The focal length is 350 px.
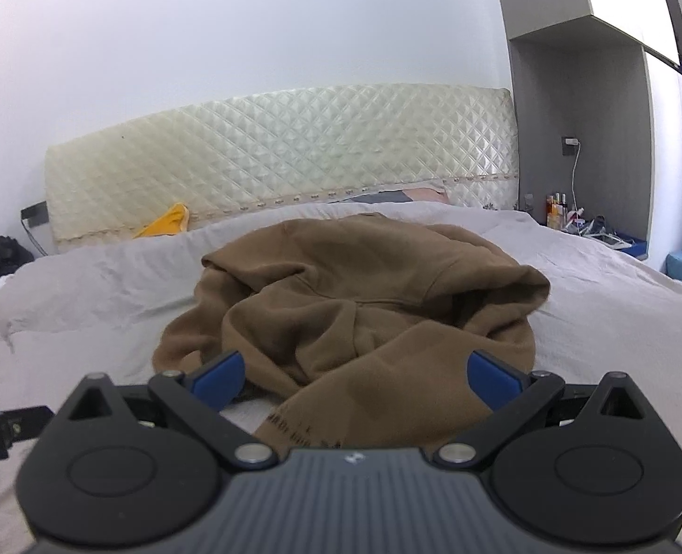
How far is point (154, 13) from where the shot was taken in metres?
0.87

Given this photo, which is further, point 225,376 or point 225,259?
point 225,259

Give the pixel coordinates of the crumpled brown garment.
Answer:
(351, 299)

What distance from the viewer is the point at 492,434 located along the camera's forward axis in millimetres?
62

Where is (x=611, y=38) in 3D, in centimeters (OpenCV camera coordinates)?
(109.8, -99.4, 83.1)

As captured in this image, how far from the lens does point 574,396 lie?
0.07 m

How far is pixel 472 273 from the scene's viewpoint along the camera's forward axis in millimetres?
413

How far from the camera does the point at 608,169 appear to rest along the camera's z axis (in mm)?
1261

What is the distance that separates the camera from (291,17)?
1.01 meters

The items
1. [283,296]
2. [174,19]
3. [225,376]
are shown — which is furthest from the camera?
[174,19]

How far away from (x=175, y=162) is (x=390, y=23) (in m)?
0.97

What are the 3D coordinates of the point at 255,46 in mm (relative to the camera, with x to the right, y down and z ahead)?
(-318, -825, 1021)

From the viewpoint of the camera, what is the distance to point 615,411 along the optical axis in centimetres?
6.7

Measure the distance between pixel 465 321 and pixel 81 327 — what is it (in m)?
0.78

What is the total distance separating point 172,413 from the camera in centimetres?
7.0

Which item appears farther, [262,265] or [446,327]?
[262,265]

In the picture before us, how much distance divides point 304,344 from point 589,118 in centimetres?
175.5

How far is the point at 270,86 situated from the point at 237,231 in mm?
643
